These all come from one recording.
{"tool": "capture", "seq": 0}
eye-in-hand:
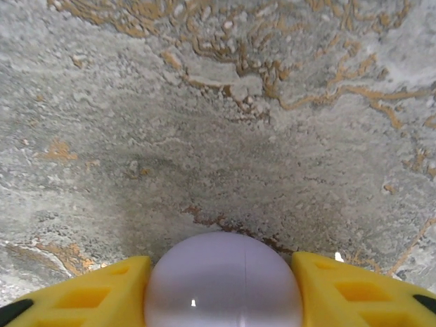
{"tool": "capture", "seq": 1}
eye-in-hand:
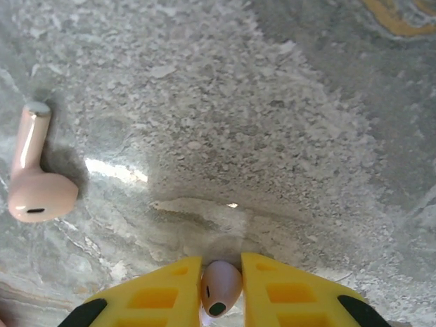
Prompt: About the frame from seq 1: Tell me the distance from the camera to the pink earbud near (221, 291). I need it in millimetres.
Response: Around 84 mm

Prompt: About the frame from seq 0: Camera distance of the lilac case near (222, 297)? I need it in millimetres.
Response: Around 73 mm

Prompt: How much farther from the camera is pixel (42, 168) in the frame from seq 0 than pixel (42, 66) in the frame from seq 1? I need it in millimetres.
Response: 22 mm

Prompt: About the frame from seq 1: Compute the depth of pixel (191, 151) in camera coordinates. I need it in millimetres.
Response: Around 75 mm

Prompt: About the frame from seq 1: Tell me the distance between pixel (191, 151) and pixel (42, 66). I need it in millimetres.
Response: Around 42 mm

